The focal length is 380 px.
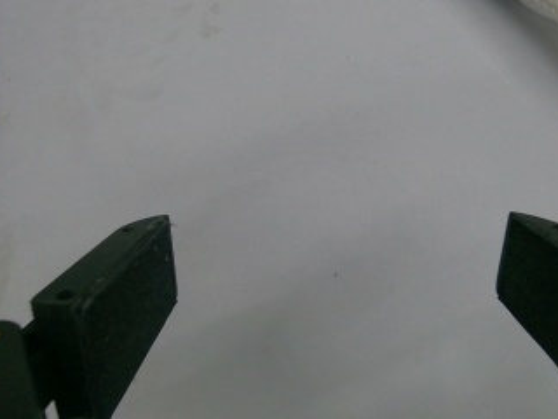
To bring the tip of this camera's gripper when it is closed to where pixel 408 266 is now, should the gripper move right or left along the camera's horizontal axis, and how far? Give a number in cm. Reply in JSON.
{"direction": "right", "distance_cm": 3.5}

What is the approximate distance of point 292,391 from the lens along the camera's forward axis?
5.03 inches

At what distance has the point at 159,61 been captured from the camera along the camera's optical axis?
0.219 meters

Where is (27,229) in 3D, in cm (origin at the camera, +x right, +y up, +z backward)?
(-11.2, -0.9, -17.2)

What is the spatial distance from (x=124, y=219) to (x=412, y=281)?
12.4cm

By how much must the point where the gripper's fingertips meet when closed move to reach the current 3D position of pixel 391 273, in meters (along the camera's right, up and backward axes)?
(0.028, -0.018, -0.031)

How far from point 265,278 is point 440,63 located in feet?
0.480

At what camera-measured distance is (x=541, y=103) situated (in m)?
0.177

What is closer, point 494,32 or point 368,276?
point 368,276

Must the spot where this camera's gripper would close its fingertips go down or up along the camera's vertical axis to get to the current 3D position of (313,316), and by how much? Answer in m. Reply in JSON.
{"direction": "down", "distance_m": 0.033}

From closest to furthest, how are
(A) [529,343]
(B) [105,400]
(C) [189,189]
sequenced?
(B) [105,400]
(A) [529,343]
(C) [189,189]

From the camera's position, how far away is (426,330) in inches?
5.18

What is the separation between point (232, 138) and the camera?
0.185m

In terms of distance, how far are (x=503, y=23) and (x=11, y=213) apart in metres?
0.274

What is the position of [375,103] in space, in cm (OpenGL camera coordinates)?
(4.8, 5.3, -18.6)

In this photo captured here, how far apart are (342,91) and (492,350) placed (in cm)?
13.4

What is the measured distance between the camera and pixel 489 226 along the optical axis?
14.8 centimetres

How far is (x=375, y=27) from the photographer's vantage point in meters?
0.215

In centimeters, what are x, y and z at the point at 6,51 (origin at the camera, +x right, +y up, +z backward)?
(-16.8, 9.7, -23.7)

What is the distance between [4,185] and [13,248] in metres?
0.037

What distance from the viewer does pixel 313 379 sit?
0.422ft

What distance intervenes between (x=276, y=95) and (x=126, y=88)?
0.084 m

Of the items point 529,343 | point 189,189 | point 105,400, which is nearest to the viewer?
point 105,400

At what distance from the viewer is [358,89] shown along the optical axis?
192mm

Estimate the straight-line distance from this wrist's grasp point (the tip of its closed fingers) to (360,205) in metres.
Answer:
0.052

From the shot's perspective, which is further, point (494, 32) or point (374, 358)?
point (494, 32)

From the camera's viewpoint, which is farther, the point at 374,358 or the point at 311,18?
the point at 311,18
